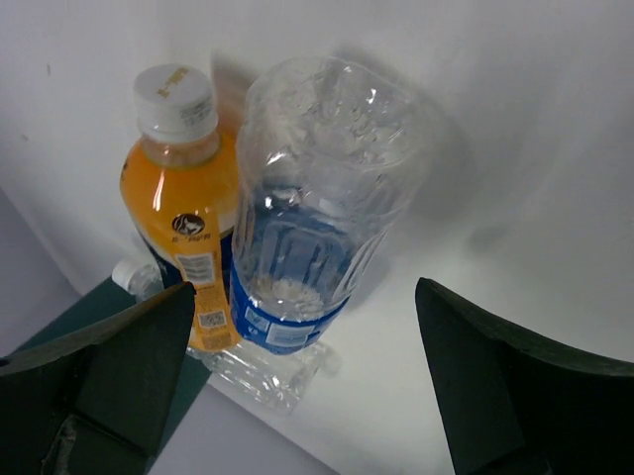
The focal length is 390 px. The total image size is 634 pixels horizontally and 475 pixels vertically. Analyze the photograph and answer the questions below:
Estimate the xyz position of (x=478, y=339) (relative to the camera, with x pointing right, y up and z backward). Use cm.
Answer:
(3.9, -2.4, -9.4)

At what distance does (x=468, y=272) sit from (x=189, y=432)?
0.73 meters

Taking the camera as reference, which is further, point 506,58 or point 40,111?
point 40,111

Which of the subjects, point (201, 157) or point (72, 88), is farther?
point (72, 88)

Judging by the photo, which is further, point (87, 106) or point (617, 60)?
point (87, 106)

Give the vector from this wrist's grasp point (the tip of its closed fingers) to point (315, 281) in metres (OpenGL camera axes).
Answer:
(0.004, 0.002, -0.010)

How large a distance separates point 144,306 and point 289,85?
9.7 cm

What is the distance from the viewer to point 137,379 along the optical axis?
10.2 centimetres

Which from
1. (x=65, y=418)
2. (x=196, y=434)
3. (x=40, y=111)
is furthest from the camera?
(x=196, y=434)

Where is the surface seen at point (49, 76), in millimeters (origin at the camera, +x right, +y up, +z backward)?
(-188, 114, -270)

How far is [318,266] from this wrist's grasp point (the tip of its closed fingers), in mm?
11

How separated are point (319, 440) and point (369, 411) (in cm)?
25.8

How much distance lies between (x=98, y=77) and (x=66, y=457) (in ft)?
0.77

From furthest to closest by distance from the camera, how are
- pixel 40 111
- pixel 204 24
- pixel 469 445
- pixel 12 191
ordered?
pixel 12 191 → pixel 40 111 → pixel 204 24 → pixel 469 445

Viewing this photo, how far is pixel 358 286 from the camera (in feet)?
0.81

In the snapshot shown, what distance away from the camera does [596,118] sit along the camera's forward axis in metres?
0.12

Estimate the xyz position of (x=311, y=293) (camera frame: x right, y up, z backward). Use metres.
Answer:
(-0.003, -0.022, -0.165)

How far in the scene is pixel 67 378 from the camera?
0.07 meters

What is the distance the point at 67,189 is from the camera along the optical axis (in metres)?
0.41

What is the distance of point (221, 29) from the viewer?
16.6 cm

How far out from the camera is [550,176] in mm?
135

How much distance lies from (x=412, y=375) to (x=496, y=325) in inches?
8.28

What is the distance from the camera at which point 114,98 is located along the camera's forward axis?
246mm

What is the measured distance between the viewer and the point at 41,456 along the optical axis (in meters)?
0.07

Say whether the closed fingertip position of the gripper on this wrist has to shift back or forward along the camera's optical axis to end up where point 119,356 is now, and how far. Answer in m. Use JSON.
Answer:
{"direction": "back", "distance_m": 0.055}

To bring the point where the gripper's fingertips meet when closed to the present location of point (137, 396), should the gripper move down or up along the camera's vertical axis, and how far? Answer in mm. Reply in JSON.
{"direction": "down", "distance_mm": 22}

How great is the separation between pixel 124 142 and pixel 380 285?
206 mm
